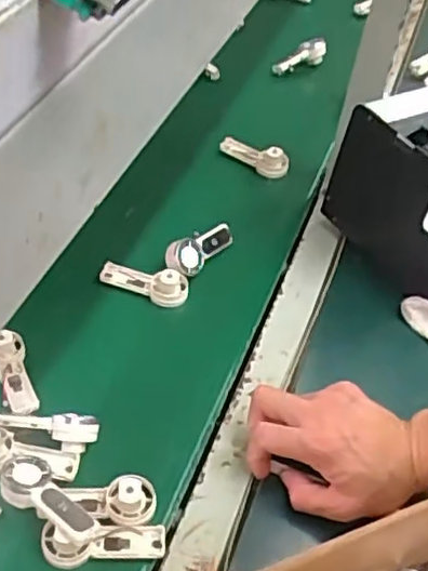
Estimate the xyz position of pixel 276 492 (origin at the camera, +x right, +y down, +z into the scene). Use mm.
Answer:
(52, 173, 561)

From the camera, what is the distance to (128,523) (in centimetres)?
51.5

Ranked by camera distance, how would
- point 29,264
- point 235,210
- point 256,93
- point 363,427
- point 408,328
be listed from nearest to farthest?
point 29,264
point 363,427
point 408,328
point 235,210
point 256,93

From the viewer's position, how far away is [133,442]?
2.091ft

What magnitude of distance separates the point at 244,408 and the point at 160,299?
153mm

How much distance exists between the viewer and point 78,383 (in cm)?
64.4

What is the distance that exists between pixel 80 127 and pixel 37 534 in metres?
0.43

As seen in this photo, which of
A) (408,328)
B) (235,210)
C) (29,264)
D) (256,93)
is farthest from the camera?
(256,93)

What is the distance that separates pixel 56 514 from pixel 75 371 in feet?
0.59

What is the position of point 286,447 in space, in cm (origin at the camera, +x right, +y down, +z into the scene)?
(5.7, 12.8, 53.3)

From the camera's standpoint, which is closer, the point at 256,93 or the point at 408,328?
the point at 408,328

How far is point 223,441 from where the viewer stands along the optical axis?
58.0 cm

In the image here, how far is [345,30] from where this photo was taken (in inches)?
50.89

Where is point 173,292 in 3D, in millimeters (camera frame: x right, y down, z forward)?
(-42, 8, 693)

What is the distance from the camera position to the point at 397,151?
685mm

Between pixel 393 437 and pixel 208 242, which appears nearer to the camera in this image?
pixel 393 437

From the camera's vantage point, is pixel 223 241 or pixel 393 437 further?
pixel 223 241

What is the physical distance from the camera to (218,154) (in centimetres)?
94.2

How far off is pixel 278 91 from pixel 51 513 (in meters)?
0.79

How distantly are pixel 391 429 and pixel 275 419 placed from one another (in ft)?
0.30

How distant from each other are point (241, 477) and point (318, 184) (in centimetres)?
46.6

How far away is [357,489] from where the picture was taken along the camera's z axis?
1.707ft

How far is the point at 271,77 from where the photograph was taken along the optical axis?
109.2 centimetres
